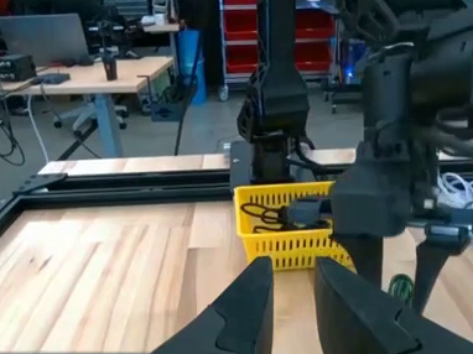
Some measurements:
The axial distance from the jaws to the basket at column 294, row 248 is 28.5 cm.
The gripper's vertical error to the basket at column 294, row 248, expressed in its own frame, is 12.8 cm down.
